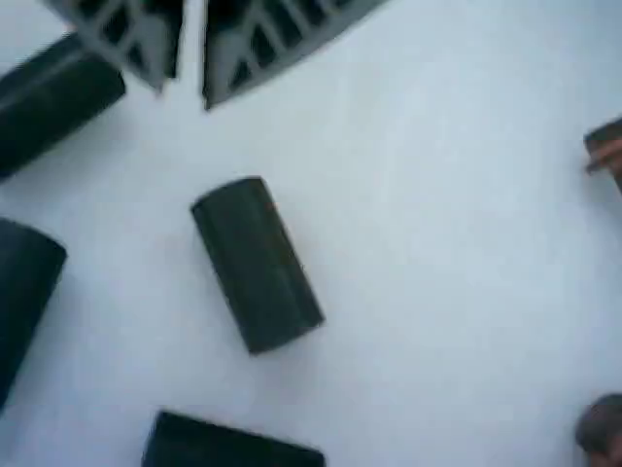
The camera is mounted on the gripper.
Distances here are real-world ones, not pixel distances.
What's the straight distance from the point at <256, 140> over to the point at <117, 217>? No need to be exact. Tell me briefly.

~9 cm

Is the point at <291, 141> in excess of 10 cm from the lens?

Yep.

Looking at this photo, what's the depth of the point at <308, 102>? No need to be exact. Tell me briefly.

Around 23 cm.

Could you estimate how far the point at <117, 217> is from the camera? No need to be exact. Tell me briefly.

Roughly 25 cm.

i need the depth for the point at <108, 232>
No need to be exact. Tell me briefly.

Looks like 25 cm.

Give me the depth of the point at <306, 256>. No need to be exact. Tell me briefly.

Somewhere near 25 cm.

What's the depth of the point at <508, 127> in this frame? No need to be exact. Tell me briefly.

23 cm from the camera.

How far does the camera sit from the point at <256, 140>? No need to be exact. Tell me briefly.

24 cm or so.

